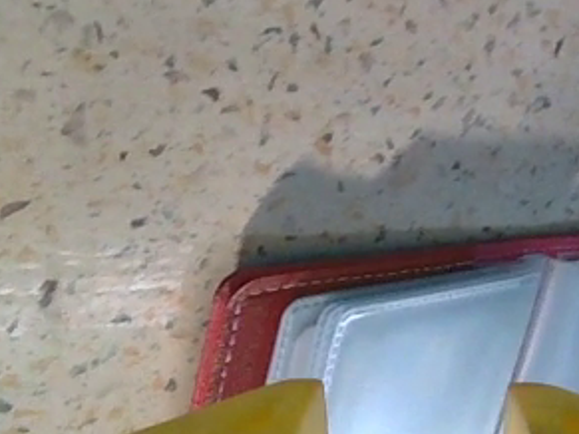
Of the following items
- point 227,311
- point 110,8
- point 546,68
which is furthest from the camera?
point 546,68

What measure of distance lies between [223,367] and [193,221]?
2.5cm

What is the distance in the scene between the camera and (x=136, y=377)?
129 mm

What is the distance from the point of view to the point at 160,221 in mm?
119

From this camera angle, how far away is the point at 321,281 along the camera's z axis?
135mm

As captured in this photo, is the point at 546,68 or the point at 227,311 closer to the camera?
the point at 227,311

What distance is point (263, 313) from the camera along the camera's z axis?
0.129m

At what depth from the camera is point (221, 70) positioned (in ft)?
0.371

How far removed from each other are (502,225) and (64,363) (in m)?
0.091

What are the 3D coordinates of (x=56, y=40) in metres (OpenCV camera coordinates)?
(-0.029, -0.022, 0.100)

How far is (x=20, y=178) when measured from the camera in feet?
0.345

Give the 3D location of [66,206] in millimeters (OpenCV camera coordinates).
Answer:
(-30, -2, 110)

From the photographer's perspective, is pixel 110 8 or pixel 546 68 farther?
pixel 546 68

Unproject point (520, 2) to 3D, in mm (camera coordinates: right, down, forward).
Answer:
(43, -40, 139)

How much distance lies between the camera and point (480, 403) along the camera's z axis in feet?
0.551

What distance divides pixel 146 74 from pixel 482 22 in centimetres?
6.3

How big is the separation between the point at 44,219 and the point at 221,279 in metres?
0.031

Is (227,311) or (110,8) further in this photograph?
(227,311)

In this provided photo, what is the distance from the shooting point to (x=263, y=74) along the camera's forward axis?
117mm

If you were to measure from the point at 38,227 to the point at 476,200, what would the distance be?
0.279ft

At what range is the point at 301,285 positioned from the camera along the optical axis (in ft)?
0.432

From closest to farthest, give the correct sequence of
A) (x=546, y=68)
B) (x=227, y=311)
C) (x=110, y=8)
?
1. (x=110, y=8)
2. (x=227, y=311)
3. (x=546, y=68)

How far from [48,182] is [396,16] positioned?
59mm
